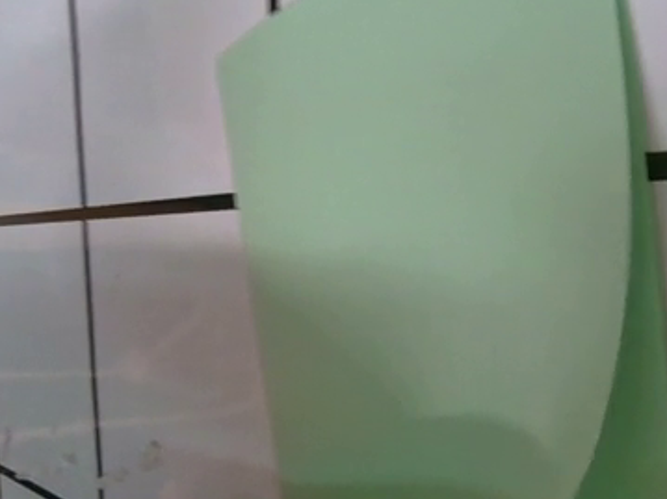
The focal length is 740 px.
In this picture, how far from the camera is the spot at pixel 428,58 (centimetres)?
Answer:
~12.9 cm.
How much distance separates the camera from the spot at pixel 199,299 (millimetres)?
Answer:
~189 mm.
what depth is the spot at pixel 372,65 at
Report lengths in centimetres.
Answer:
~14.0 cm.
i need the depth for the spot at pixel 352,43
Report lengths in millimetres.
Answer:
~144 mm.
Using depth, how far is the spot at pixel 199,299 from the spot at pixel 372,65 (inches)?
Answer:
~3.1 in.
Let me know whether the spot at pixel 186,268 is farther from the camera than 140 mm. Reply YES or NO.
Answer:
YES.
